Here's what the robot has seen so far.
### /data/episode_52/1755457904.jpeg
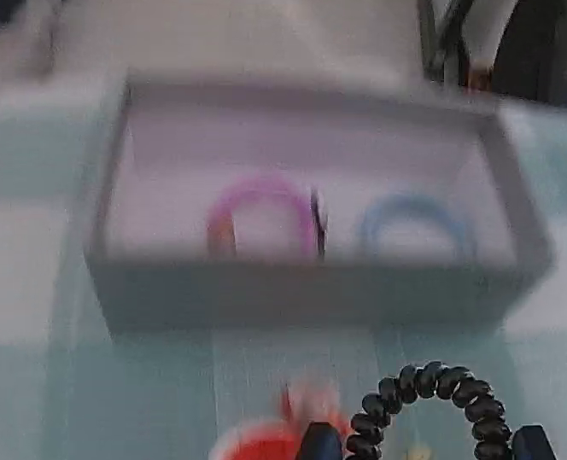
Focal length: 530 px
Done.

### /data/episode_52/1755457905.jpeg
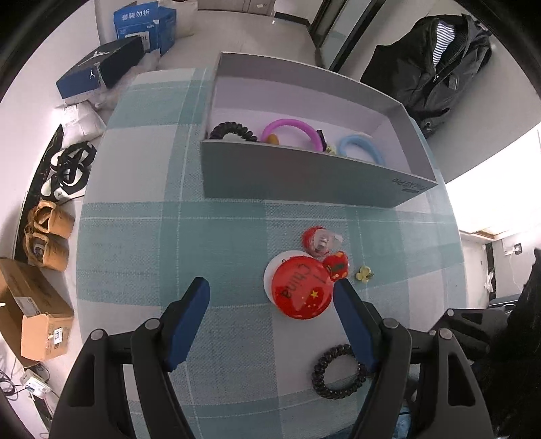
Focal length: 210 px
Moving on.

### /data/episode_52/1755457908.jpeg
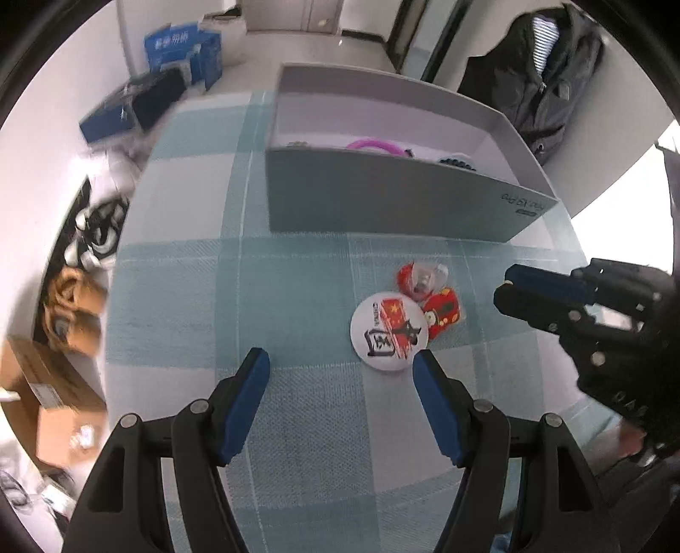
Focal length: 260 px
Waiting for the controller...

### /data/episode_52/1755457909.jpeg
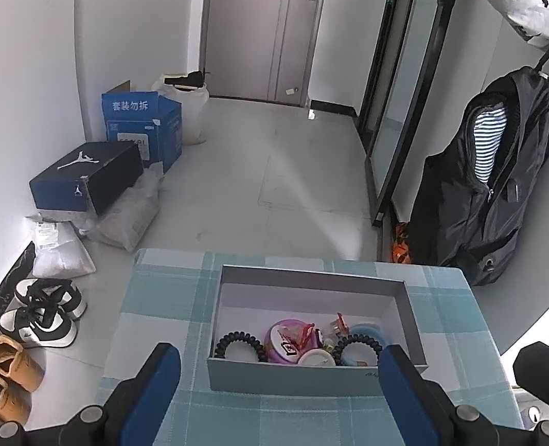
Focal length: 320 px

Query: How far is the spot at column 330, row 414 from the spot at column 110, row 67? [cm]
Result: Approx. 149.4 cm
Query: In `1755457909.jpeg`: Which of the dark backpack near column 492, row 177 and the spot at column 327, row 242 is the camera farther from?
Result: The spot at column 327, row 242
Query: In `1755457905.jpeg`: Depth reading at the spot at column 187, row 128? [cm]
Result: Approx. 15.3 cm
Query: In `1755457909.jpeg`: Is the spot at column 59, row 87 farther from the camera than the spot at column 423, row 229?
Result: Yes
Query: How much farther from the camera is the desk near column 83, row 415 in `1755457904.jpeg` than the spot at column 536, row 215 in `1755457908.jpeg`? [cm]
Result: 5.7 cm
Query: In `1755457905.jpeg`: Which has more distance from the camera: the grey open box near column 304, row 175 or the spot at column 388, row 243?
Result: The spot at column 388, row 243
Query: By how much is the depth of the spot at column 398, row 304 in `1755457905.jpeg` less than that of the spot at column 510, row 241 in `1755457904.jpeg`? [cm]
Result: 5.3 cm
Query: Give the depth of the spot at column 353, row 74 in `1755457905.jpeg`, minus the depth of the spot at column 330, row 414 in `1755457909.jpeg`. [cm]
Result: 43.7 cm
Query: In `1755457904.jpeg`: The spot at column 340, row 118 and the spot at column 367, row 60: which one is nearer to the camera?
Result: The spot at column 340, row 118
